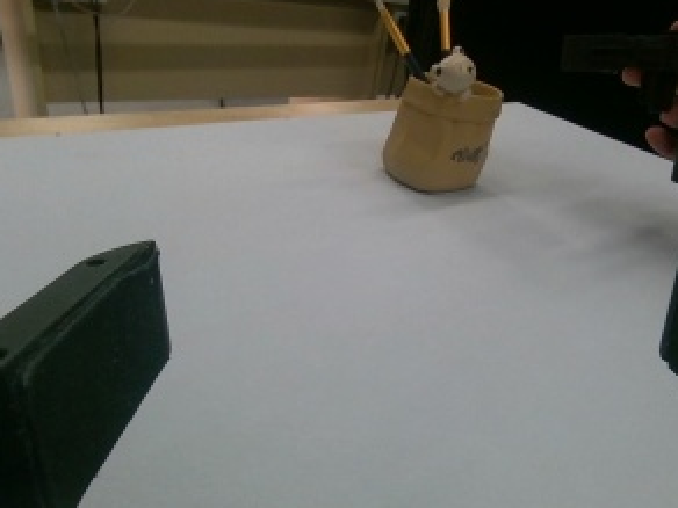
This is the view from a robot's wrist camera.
<question>How far is point (474, 177) from where the picture was taken? Report lengths in millimeters.</question>
<answer>It's 404 millimeters away.</answer>
<question>Point (358, 189) is how far from the camera? Report lengths in millimeters.</question>
<answer>The depth is 380 millimeters.</answer>
<question>How far are point (453, 492) and point (474, 177) from each other? Report lengths in millimeters.</question>
<answer>281 millimeters</answer>
